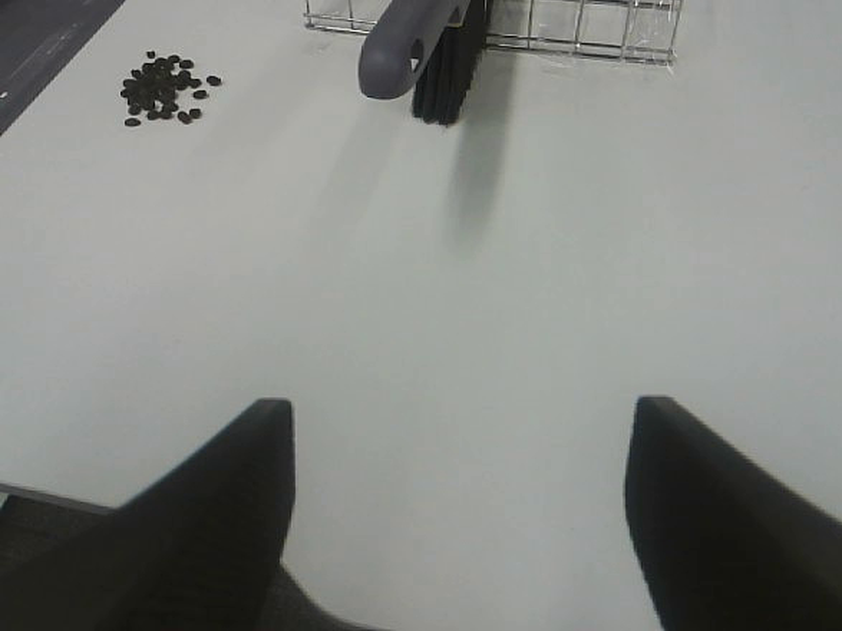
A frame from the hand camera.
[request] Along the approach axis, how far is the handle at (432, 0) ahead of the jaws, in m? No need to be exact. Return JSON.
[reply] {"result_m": 0.31}
